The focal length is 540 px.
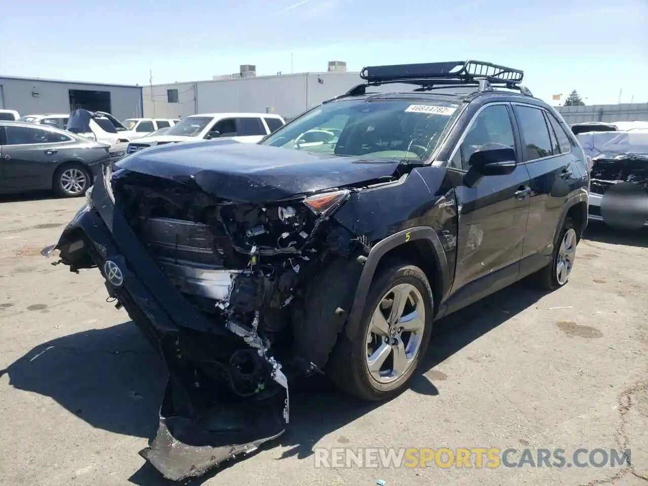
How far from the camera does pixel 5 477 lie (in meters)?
2.65

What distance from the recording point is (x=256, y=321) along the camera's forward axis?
288 centimetres

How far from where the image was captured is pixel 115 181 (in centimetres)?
340

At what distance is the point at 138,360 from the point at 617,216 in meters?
7.42

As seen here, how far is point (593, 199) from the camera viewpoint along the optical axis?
28.0 ft

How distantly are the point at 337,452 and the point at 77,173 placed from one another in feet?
35.1

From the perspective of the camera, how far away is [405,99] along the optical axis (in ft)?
14.6

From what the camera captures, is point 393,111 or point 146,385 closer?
point 146,385

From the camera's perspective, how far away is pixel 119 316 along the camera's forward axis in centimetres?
477

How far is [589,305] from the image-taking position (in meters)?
5.50

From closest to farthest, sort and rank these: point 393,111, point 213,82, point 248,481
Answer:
point 248,481
point 393,111
point 213,82

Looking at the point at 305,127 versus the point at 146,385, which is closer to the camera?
the point at 146,385

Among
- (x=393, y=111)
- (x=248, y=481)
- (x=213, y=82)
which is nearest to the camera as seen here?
(x=248, y=481)

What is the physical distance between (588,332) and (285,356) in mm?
3140

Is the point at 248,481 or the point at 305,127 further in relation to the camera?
the point at 305,127

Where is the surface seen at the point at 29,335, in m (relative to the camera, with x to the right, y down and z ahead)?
(-2.32, 0.73, 4.28)

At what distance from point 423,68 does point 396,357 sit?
293 centimetres

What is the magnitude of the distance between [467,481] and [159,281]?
1966mm

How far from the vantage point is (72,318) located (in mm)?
4684

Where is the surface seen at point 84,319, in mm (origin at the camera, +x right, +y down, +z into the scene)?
(-2056, 659, 4664)

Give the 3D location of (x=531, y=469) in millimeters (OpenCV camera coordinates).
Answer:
(1116, 1214, 2914)

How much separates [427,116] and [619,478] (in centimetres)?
264

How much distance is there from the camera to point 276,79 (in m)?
34.9
